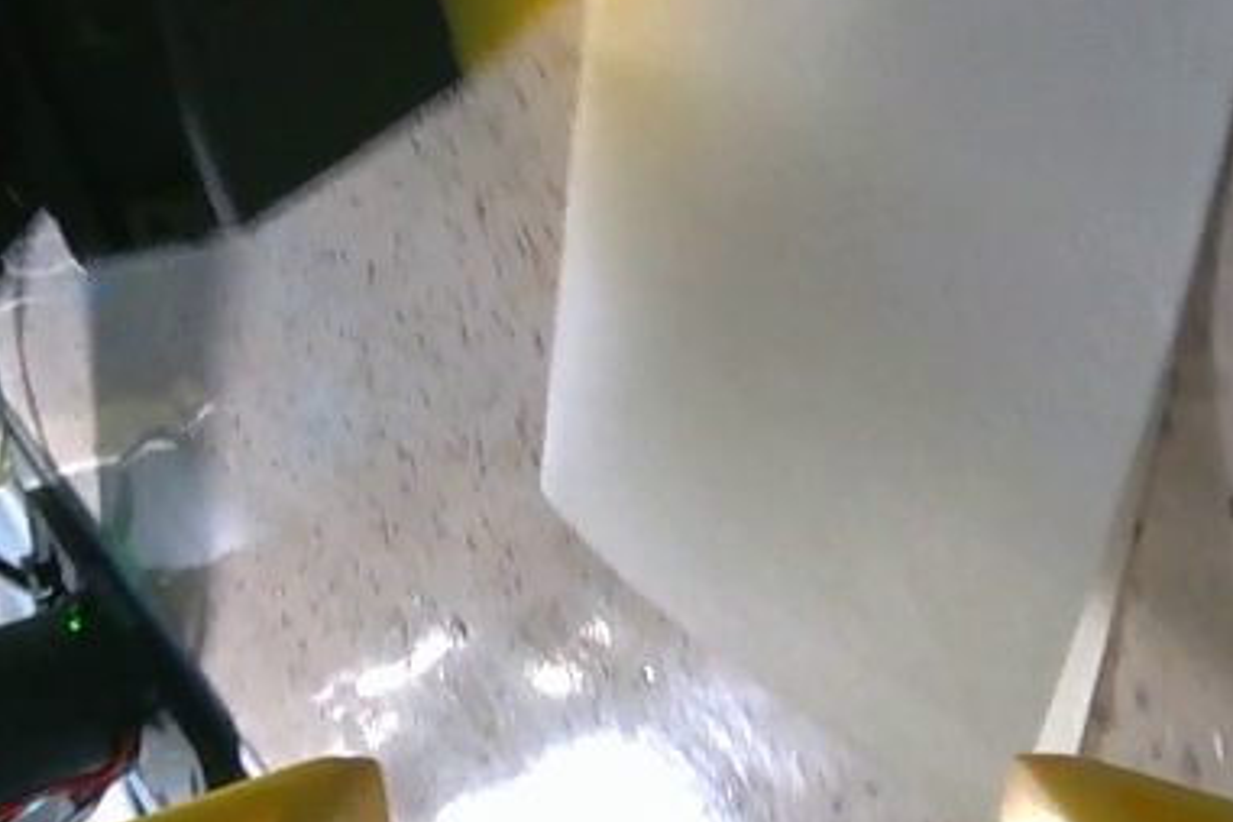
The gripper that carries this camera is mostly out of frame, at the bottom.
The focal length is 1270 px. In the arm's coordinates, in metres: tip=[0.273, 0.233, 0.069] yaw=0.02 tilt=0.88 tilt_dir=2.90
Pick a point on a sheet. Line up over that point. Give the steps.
Sheet: at (930, 208)
Going straight down, the gripper lands at: (1134, 584)
Error right in the picture ~ -0.026 m
Error up in the picture ~ 0.037 m
Picture right, in the arm's axes = (cos(yaw), sin(yaw)) = (cos(0.02), sin(0.02)) = (1.000, 0.020)
Picture up, in the arm's axes = (-sin(yaw), cos(yaw)) = (-0.020, 1.000)
Move = error right * picture right + error up * picture up = -0.026 * (1.000, 0.020) + 0.037 * (-0.020, 1.000) = (-0.027, 0.036) m
Target = tip + move = (0.273, 0.233) + (-0.027, 0.036) = (0.246, 0.269) m
Distance to move = sqrt((-0.027)**2 + 0.036**2) = 0.045 m
Lined up already (within 0.02 m)? 0.045 >= 0.02, so no
